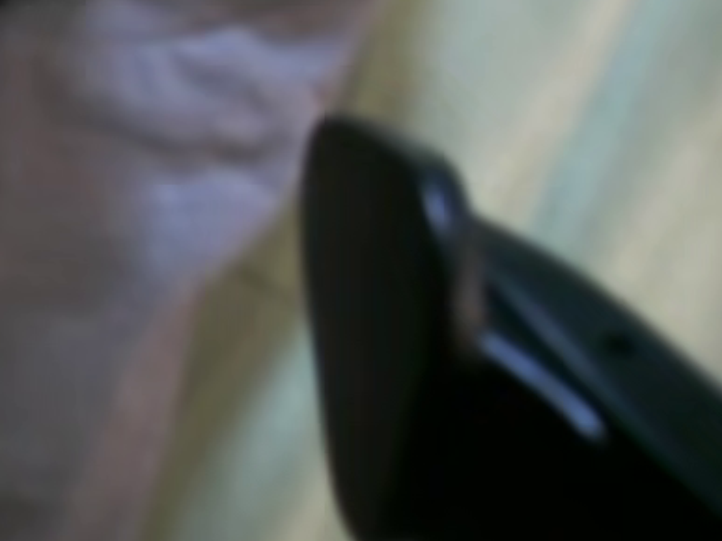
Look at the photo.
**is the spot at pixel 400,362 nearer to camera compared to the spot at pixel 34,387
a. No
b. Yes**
b.

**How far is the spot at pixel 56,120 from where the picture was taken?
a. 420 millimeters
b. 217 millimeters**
b.

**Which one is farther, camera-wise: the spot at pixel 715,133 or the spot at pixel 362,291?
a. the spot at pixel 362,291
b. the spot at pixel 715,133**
b.

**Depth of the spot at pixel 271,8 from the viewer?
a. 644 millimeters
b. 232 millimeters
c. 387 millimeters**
b.

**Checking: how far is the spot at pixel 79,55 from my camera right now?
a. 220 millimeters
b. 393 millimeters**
a.

